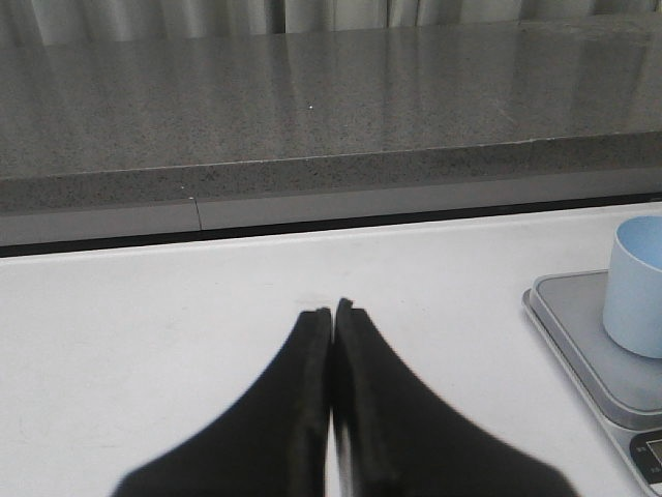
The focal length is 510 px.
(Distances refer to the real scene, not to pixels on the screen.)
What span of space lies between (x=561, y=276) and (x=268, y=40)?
0.772 metres

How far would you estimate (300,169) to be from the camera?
1.791 ft

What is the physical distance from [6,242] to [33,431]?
267 millimetres

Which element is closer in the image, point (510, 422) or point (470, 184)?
point (510, 422)

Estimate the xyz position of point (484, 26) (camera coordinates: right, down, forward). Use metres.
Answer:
(0.314, -0.410, 1.053)

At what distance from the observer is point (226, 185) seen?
54.9cm

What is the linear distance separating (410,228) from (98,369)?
34.9cm

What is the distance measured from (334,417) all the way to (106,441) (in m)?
0.331

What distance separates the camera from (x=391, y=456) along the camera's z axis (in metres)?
0.063

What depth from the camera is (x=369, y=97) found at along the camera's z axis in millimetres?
698

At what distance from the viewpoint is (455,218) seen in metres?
0.608

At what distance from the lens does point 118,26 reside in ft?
3.417

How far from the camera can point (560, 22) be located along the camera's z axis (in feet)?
3.464

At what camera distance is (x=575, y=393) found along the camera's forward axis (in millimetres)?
387

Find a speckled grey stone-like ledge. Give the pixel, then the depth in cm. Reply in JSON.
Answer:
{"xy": [311, 115], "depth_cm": 64.8}

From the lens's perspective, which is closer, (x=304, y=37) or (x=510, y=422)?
(x=510, y=422)

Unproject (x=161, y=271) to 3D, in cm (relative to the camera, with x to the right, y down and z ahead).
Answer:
(-17.9, 4.9, 53.7)
